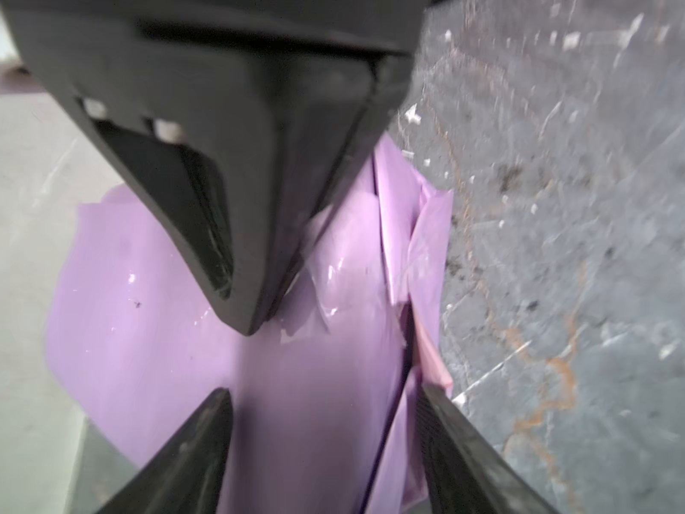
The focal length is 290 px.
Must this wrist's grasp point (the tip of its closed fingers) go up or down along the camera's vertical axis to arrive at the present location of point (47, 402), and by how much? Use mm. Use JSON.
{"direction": "down", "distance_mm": 100}

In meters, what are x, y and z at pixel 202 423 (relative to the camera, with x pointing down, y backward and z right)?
(0.042, -0.077, -0.038)

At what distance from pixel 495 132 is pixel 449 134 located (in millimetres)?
21

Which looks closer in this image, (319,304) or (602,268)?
(319,304)

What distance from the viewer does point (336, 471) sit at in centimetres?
8.2

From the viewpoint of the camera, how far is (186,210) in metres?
0.074

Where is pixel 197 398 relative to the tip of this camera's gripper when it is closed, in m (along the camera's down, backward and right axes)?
(0.000, -0.006, -0.045)

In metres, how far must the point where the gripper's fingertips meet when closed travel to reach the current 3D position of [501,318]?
0.084

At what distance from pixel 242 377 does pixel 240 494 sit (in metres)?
0.032

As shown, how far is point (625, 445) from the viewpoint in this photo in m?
0.105

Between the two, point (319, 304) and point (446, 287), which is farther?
point (446, 287)

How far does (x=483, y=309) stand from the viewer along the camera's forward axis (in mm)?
132

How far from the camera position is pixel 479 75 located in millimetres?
152

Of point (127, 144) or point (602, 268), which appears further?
point (602, 268)

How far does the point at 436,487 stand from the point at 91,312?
7.10 inches

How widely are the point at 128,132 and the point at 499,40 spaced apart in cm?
17.6

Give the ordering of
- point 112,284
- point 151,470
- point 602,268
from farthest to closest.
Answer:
point 112,284, point 602,268, point 151,470

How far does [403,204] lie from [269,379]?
7.0 cm

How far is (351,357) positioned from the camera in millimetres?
86

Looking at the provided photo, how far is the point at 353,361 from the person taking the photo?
8.5 cm

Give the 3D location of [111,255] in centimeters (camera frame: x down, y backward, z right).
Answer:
(-0.1, -15.0, -12.7)

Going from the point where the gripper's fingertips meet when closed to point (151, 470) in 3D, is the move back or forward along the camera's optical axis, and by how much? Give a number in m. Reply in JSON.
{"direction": "back", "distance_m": 0.035}

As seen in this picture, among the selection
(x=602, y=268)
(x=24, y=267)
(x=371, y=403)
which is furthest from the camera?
(x=24, y=267)

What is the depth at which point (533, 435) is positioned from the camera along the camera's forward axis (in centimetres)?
11.7

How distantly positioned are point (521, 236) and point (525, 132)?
0.152 ft

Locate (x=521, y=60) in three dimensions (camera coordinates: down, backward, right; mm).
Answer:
(-91, -143, 88)

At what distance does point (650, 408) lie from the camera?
0.104 metres
